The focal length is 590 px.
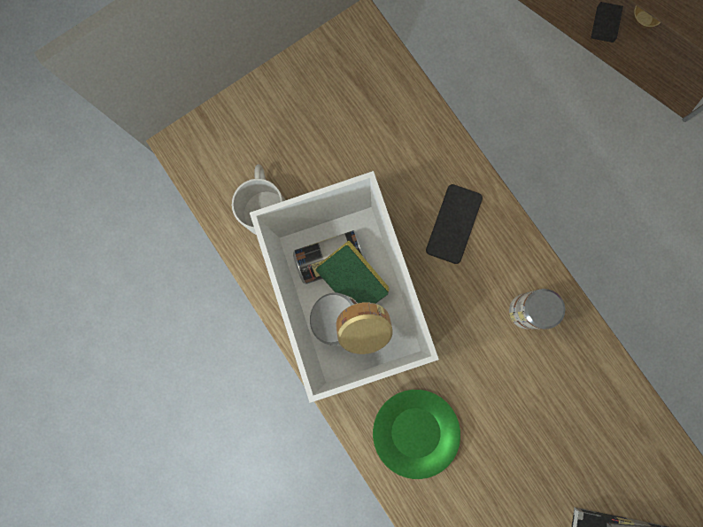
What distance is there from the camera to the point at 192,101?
3.706ft

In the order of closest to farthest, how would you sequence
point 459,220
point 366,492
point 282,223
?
1. point 282,223
2. point 459,220
3. point 366,492

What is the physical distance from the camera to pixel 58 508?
174.5cm

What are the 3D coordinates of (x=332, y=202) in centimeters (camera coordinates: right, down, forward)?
(-3.2, -10.1, 97.9)

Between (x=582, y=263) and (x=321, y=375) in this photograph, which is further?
(x=582, y=263)

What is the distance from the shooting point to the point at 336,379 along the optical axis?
108.2cm

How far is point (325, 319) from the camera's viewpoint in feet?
3.158

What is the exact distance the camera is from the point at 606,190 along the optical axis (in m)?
1.781

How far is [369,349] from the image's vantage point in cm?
91.7

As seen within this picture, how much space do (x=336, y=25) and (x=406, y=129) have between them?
0.254m

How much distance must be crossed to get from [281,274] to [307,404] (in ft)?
2.876

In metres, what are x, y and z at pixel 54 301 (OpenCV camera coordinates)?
(-0.913, 0.117, 1.816)

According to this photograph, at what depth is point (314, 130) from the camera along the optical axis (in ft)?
3.747

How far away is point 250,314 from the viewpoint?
1.785m

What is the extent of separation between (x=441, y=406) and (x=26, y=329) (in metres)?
1.380

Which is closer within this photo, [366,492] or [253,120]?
[253,120]

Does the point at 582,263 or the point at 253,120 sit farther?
the point at 582,263

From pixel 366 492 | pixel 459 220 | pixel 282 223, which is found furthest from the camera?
pixel 366 492

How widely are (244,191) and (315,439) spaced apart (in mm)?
930

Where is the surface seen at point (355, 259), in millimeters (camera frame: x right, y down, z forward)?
(7, -7, 1001)

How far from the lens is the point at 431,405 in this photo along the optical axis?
106.4 centimetres

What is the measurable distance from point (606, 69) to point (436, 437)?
4.413 feet

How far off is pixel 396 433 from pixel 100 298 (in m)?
1.147
